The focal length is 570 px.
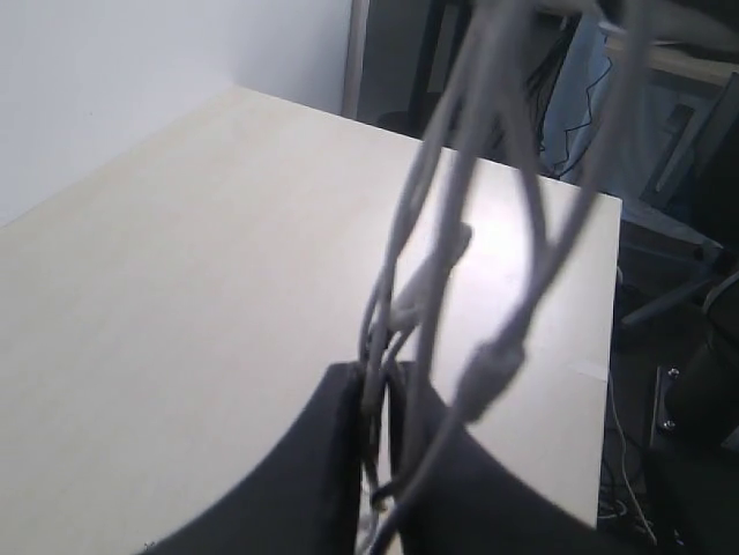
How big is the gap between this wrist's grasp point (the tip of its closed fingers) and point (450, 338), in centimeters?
51.2

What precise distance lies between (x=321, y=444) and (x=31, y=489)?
47.0 centimetres

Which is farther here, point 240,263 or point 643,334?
point 643,334

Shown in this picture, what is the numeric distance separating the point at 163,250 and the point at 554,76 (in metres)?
1.927

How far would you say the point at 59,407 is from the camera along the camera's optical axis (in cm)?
50.5

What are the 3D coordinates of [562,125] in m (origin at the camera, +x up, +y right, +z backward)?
(0.436, 0.676, -1.976)

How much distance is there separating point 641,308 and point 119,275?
5.127 ft

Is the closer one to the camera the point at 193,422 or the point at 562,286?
the point at 193,422

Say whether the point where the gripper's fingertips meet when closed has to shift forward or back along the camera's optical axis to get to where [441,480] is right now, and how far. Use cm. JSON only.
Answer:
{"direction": "back", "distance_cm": 4.5}

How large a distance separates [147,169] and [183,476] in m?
0.480

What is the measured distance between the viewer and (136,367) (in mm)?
546

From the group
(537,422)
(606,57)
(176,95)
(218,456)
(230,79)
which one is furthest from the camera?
(606,57)

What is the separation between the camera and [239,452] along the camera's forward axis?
48.9 cm

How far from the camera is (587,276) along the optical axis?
730mm

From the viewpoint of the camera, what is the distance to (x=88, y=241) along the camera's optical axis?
678mm

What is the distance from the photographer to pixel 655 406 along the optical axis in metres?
0.550

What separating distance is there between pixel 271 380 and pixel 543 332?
1.008 ft

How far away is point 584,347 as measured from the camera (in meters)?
0.633

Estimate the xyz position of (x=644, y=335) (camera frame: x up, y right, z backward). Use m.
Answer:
(-0.251, 0.829, -1.713)

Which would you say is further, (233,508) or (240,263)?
(240,263)

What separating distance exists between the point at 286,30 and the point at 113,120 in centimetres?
50.0

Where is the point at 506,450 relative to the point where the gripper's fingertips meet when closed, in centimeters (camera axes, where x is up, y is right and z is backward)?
(-14.9, 12.5, -40.1)

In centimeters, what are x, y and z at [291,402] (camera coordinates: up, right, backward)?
(-14.2, -7.1, -53.4)

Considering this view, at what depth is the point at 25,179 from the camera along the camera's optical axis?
2.247 feet

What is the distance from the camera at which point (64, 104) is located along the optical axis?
0.700 m

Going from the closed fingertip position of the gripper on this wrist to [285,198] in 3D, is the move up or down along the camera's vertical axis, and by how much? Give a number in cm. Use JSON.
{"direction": "up", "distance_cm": 10.6}

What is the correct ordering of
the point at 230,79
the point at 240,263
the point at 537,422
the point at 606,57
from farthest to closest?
the point at 606,57
the point at 230,79
the point at 240,263
the point at 537,422
